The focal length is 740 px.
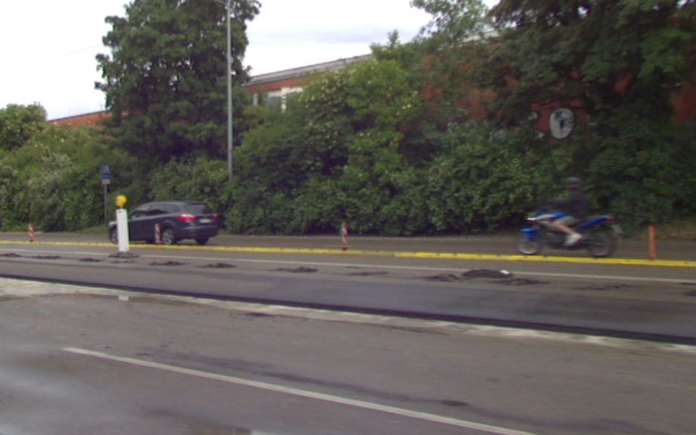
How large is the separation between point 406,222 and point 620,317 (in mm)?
16897

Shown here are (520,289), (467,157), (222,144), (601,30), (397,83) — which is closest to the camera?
(520,289)

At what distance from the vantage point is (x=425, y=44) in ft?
97.7

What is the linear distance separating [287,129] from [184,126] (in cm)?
585

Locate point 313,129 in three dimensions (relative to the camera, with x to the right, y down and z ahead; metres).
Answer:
(-1.34, -3.18, 27.44)

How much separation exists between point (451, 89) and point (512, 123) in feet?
7.94

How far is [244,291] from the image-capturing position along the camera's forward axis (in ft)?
38.5

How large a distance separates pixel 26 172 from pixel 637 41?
3356cm

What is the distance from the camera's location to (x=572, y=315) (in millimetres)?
9009

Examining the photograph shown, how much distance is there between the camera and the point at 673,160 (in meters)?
22.0

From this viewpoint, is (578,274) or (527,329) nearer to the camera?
(527,329)

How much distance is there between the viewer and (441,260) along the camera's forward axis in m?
16.7

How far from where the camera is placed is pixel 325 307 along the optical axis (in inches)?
409

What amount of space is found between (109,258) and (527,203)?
12.8m

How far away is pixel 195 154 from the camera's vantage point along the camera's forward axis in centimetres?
3470

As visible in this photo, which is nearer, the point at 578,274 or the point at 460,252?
the point at 578,274

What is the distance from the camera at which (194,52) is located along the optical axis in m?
34.1

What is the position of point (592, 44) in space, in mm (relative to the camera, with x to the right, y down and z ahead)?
(7087, -4976, 23082)

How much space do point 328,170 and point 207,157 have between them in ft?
21.8

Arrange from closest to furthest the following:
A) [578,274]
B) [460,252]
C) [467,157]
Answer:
[578,274]
[460,252]
[467,157]

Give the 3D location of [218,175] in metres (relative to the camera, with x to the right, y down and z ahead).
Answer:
(-5.38, -1.68, 30.21)

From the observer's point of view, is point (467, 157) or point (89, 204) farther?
point (89, 204)

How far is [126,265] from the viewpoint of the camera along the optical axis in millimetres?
16464
